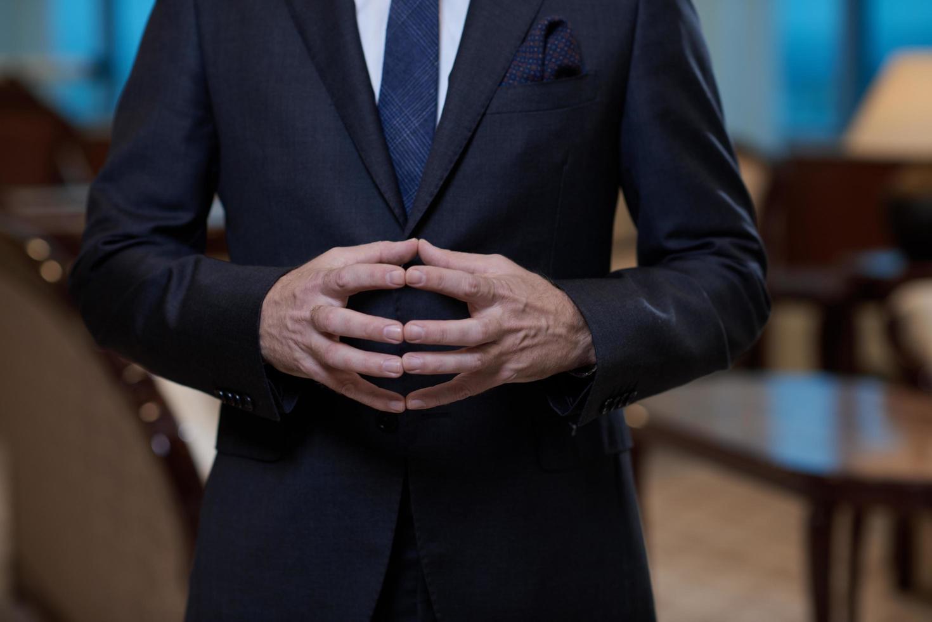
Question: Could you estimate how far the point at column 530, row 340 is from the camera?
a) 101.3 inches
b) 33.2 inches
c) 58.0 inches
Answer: c) 58.0 inches

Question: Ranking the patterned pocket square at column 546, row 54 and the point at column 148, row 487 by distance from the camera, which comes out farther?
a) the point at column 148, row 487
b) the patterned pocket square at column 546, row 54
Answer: a) the point at column 148, row 487

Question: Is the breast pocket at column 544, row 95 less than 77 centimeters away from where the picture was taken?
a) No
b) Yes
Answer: a) No

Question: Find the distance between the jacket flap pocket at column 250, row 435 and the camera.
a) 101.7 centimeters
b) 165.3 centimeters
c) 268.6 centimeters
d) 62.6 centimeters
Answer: b) 165.3 centimeters

